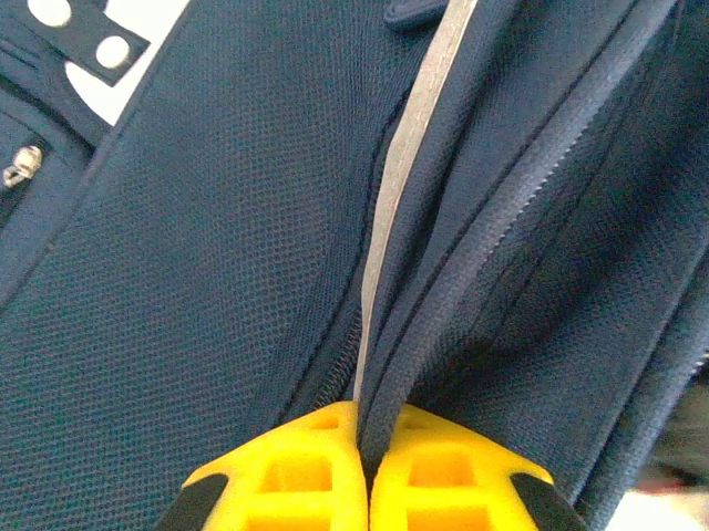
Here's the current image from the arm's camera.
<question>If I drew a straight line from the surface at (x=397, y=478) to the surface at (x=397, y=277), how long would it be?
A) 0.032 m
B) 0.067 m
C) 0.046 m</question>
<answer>A</answer>
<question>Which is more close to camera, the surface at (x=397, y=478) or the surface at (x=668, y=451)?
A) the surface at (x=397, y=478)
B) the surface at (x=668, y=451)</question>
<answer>A</answer>
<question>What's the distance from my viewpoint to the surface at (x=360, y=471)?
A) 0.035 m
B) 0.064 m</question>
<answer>B</answer>
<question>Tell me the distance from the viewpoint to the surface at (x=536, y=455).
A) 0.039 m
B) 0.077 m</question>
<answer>B</answer>
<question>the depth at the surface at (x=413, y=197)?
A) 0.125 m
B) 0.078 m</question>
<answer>B</answer>
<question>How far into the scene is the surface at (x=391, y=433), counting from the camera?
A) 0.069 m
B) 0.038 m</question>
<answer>A</answer>
